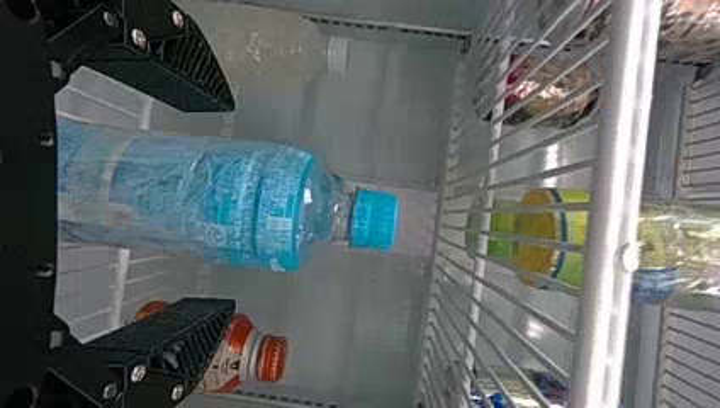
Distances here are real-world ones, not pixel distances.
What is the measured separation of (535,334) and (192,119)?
1.603ft

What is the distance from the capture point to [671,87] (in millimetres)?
457

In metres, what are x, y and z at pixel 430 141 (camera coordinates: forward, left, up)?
(0.470, -0.082, 0.077)

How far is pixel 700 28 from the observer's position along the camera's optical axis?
18.7cm

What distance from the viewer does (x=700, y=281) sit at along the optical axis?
6.85 inches

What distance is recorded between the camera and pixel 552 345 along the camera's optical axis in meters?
0.467

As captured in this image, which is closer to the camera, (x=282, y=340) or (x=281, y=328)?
(x=282, y=340)

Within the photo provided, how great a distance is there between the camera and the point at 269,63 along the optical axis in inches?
12.31

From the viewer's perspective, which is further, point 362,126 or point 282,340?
point 362,126

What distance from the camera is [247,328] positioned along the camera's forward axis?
0.323m

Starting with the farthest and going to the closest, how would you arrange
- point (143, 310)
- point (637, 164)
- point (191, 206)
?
1. point (143, 310)
2. point (191, 206)
3. point (637, 164)

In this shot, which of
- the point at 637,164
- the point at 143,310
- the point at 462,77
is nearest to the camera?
the point at 637,164

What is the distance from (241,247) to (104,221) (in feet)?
0.225

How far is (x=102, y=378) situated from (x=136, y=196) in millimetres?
93

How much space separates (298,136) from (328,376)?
306mm

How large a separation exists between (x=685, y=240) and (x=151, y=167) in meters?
0.256

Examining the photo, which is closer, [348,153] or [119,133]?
[119,133]

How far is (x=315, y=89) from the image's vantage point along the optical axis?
0.476 metres

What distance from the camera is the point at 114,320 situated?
299 millimetres

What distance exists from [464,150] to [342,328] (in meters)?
0.268

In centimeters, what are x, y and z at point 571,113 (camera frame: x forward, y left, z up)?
(33.1, -18.6, 8.1)

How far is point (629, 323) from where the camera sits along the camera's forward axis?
465 mm

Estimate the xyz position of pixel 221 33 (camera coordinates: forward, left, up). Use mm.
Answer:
(300, 118, 139)
